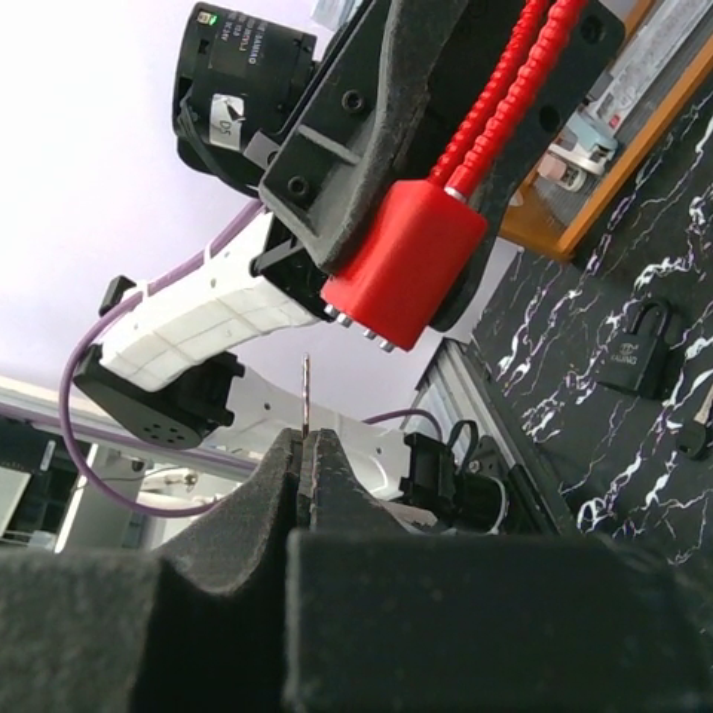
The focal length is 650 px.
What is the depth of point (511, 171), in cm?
16.3
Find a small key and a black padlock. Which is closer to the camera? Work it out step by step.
Small key: pixel (694, 434), depth ≈ 48.5 cm
Black padlock: pixel (633, 367), depth ≈ 54.0 cm
Depths: 48.5 < 54.0
Closer to the camera: small key
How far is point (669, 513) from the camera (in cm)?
49.1
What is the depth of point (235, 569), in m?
0.069
